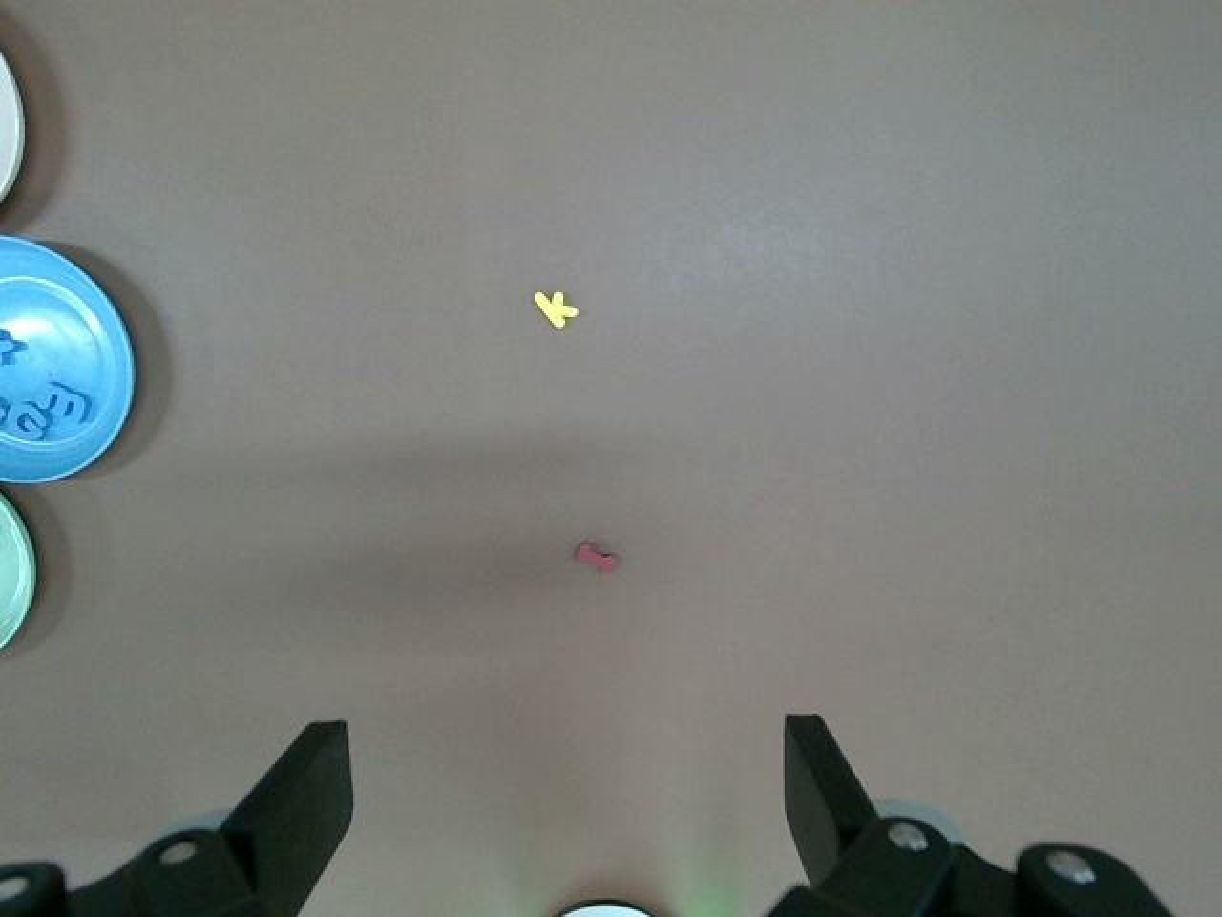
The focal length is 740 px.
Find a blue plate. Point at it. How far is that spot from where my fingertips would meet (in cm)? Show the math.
Where the fingertips would meet: pixel (566, 730), depth ~ 16.4 cm
Blue plate: pixel (65, 348), depth ~ 60.5 cm
Ahead = object depth - fingertip depth = 60.5 - 16.4 = 44.1 cm
Right of the fingertips ~ -44.4 cm
Down from the fingertips ~ -15.3 cm
Total distance = sqrt(ahead**2 + right**2 + down**2) = sqrt(44.1**2 + (-44.4)**2 + (-15.3)**2) = 64.4 cm
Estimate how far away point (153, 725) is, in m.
0.672
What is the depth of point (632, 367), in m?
0.608
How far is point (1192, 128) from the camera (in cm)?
56.7
